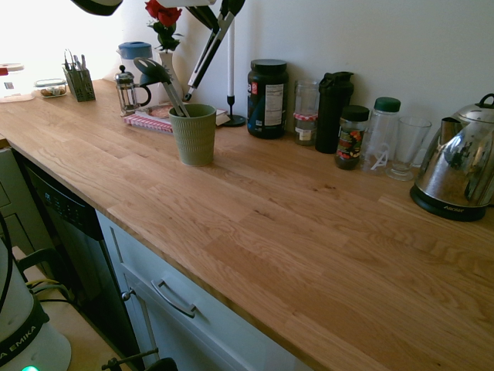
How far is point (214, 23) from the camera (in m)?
0.739
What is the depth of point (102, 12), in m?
0.553
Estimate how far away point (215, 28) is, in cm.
74.7
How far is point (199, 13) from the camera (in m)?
0.705
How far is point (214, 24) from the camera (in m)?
0.740
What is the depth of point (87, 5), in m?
0.529
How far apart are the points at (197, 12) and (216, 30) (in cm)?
6.3
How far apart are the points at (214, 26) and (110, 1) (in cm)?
26.5
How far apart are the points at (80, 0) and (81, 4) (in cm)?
1.0
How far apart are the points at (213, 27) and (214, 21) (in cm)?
1.4
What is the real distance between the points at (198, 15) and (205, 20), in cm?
1.9
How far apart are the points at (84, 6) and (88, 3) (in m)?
0.013
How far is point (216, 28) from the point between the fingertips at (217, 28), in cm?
1.1
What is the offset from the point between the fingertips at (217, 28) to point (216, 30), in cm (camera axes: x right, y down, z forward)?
-0.1, 0.8, -0.8
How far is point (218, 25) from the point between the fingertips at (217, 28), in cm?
1.2
